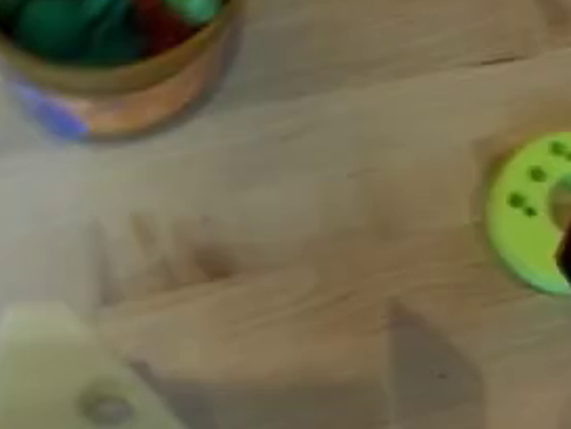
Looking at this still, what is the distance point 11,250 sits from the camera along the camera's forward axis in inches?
16.07

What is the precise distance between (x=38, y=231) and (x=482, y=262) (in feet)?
0.821

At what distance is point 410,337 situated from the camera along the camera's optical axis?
0.421 metres

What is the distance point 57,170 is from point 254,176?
4.49 inches

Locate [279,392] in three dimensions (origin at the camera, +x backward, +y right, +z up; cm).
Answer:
(-40.1, -0.4, -9.4)

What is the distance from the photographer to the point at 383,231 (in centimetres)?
44.3

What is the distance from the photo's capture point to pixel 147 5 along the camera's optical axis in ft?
1.335

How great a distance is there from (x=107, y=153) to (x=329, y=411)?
0.627 feet

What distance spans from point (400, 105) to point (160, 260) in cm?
17.6

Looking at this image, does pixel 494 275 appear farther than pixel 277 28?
No

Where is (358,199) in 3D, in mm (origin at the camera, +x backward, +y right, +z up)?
(-448, 42, 8)

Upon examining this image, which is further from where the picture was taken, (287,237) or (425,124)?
(425,124)

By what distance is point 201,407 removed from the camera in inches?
15.44

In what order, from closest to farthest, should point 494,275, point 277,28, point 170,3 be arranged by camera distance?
point 170,3
point 494,275
point 277,28

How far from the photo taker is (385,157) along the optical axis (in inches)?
18.11

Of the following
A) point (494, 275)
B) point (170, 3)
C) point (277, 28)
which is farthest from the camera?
point (277, 28)

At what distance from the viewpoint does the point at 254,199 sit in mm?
439

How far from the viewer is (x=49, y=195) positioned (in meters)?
0.423

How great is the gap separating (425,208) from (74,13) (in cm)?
22.4

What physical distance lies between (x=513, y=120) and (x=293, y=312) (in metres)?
0.184

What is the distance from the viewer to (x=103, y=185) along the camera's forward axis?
0.430 m

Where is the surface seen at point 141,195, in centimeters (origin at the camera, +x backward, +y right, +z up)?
(-43.0, -8.3, 1.1)
